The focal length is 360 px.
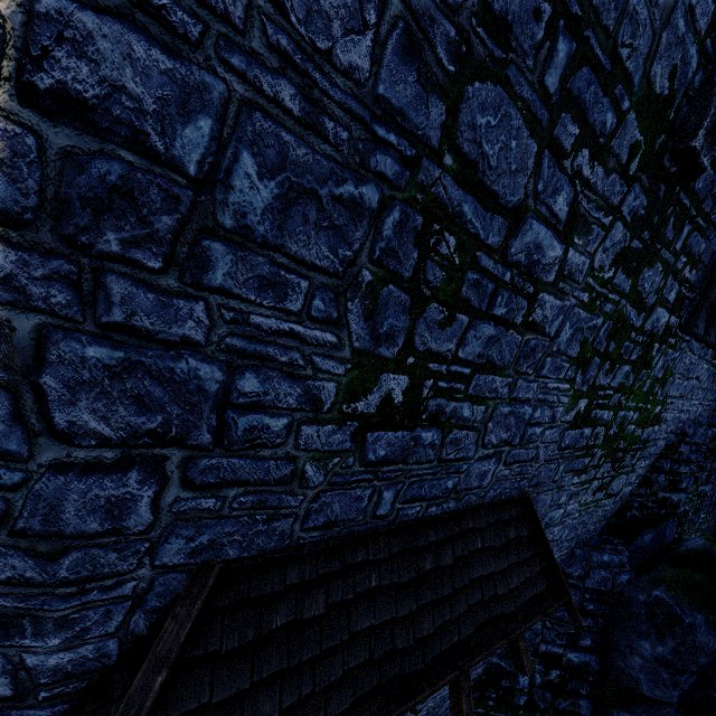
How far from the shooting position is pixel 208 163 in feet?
5.18

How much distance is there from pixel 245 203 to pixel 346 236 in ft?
1.92

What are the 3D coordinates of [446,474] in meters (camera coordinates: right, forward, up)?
(0.91, 3.67, -1.20)

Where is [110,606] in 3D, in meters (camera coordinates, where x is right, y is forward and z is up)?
(-1.50, 2.16, -1.50)

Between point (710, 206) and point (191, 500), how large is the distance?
6.74 m

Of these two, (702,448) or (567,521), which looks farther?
(702,448)

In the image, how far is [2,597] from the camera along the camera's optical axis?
1.90m

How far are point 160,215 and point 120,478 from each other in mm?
1363

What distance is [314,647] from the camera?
279 centimetres

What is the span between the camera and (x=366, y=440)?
2818 mm

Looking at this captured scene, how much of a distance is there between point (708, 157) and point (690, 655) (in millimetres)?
8626

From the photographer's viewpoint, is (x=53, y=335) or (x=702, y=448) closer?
(x=53, y=335)

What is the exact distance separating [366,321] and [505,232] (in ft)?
4.46

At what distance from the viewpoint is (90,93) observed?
134 cm

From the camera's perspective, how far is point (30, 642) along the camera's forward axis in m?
2.02

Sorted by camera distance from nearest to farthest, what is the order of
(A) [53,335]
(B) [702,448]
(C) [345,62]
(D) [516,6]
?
(A) [53,335], (C) [345,62], (D) [516,6], (B) [702,448]

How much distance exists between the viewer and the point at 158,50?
136cm

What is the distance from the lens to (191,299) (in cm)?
175

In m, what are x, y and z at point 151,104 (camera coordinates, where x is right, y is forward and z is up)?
(-0.81, 1.41, 0.99)

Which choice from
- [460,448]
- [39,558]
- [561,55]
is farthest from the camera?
[460,448]

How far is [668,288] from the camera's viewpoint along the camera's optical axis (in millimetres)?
4930

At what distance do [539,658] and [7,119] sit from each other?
10.8 m

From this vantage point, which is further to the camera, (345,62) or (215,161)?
(345,62)
